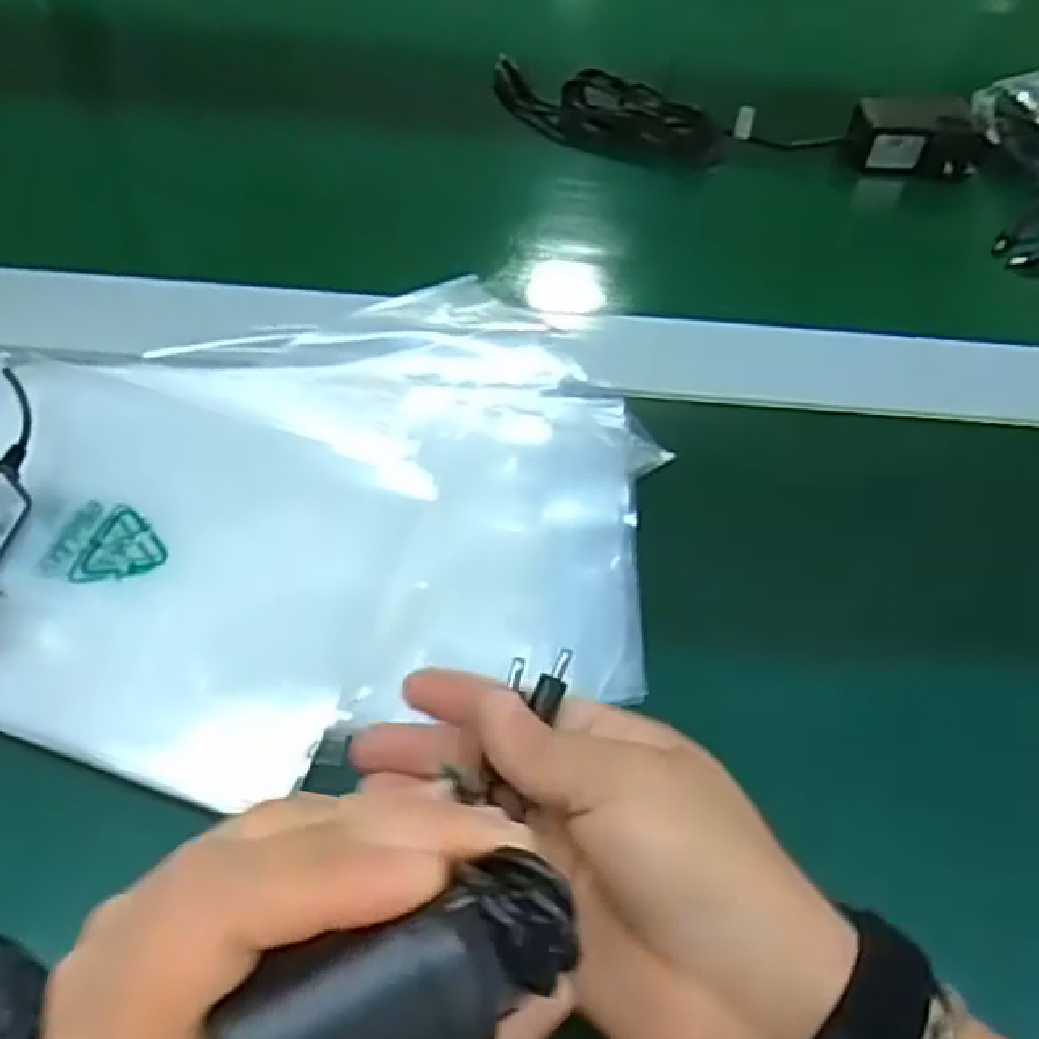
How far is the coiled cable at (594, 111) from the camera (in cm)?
60.3
